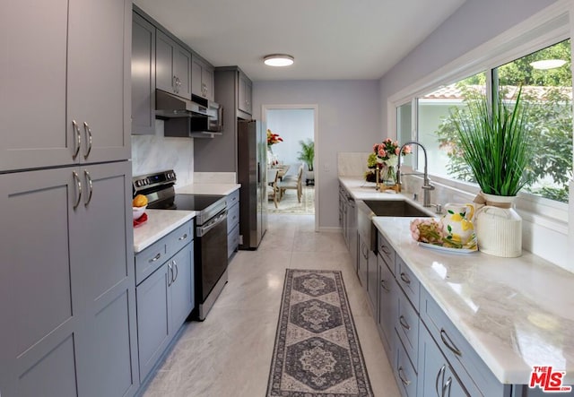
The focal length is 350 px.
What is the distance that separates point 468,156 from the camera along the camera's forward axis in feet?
5.97

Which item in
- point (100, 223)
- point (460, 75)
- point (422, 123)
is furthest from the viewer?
point (422, 123)

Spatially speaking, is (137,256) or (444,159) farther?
(444,159)

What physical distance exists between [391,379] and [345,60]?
351cm

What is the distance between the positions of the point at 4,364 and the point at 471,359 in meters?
1.33

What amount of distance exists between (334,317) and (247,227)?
7.03 ft

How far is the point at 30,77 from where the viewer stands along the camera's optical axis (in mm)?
1076

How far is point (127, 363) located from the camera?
1.70 m

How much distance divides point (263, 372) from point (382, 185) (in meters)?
2.54

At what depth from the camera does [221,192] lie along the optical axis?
3791mm

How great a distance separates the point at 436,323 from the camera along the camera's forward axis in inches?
50.6

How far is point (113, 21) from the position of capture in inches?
60.6

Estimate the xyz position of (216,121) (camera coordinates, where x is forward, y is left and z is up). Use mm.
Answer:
(4109, 832, 911)

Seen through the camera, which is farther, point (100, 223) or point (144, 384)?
point (144, 384)

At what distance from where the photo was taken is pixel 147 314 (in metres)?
1.92

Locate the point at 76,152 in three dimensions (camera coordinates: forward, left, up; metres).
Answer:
(1.29, 0.78, 0.17)

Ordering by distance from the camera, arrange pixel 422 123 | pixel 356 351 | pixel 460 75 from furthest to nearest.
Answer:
pixel 422 123 > pixel 460 75 > pixel 356 351

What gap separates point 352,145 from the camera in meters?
5.56

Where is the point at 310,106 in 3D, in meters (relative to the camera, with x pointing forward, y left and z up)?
(5.48, -0.37, 1.46)

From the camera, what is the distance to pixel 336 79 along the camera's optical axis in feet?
17.7

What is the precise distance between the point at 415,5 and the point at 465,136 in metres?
1.29

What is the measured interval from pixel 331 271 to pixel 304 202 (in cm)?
503

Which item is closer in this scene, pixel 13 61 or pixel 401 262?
pixel 13 61
